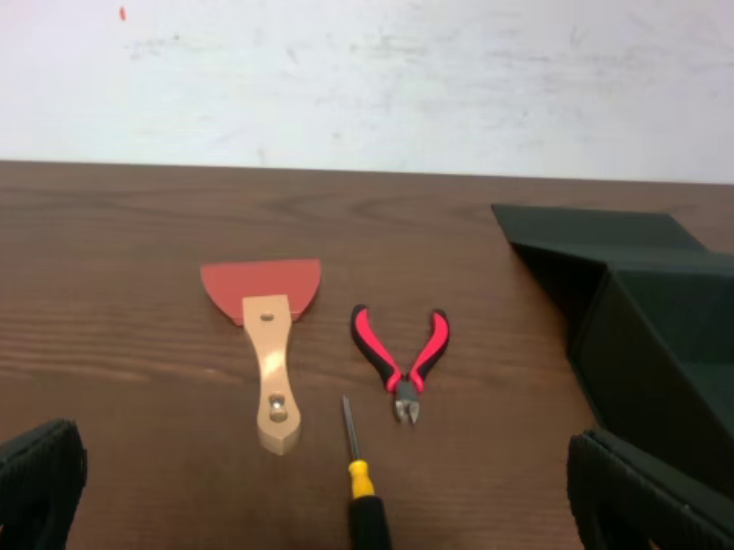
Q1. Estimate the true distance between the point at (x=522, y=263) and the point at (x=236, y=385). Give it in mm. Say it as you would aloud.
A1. Two hundred eighty-seven millimetres.

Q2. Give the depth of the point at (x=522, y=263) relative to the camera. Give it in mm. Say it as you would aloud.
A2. Four hundred seventy-three millimetres.

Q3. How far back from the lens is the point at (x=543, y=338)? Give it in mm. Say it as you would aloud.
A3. Three hundred eighty-six millimetres.

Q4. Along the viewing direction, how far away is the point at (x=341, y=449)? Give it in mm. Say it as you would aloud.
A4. Two hundred eighty-eight millimetres.

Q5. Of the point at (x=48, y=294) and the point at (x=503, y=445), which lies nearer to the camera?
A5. The point at (x=503, y=445).

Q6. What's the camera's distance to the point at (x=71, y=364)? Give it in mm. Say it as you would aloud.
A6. Three hundred nineteen millimetres.

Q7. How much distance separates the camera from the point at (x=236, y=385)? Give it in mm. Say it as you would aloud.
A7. Three hundred twenty millimetres.

